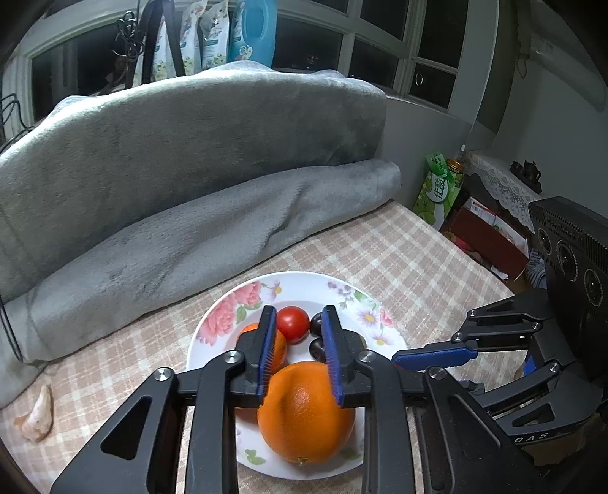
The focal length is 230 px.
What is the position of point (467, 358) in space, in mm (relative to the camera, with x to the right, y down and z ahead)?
(111, 70, 113)

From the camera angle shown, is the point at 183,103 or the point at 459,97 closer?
the point at 183,103

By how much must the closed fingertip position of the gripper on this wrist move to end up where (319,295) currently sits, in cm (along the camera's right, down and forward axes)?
(1.9, 0.5, 8.8)

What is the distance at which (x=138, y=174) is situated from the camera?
16.7 centimetres

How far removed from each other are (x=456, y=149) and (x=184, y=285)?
104.1 centimetres

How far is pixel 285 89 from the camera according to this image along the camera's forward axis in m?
0.208

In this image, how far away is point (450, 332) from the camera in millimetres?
222

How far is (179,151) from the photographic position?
0.183m

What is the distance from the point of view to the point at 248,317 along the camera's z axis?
0.649 ft

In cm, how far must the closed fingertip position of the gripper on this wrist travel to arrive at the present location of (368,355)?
5.9

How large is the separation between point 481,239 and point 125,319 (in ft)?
2.905

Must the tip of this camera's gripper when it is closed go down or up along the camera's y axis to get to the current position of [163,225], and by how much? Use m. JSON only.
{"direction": "up", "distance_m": 0.061}

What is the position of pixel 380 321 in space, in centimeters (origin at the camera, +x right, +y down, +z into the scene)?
(7.3, 6.2, 19.7)

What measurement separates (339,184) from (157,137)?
0.238 metres

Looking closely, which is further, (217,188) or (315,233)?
(315,233)

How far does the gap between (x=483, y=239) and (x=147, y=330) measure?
2.838ft

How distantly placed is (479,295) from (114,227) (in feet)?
1.522

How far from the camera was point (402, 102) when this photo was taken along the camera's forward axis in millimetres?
354

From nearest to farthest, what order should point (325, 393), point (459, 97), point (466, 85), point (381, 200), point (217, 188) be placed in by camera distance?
point (325, 393), point (217, 188), point (381, 200), point (466, 85), point (459, 97)

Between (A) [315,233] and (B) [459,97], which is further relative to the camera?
(B) [459,97]

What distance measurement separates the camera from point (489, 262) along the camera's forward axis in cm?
60.0

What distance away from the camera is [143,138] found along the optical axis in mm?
151

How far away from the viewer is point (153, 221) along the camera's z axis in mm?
191

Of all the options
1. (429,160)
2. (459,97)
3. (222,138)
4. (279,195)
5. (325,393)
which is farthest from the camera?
(459,97)

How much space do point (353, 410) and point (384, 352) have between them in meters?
0.076

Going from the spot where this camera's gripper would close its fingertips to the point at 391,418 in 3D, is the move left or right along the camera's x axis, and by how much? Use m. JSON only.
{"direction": "right", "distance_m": 0.025}

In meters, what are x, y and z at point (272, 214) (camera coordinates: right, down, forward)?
(-0.031, -0.043, 0.264)
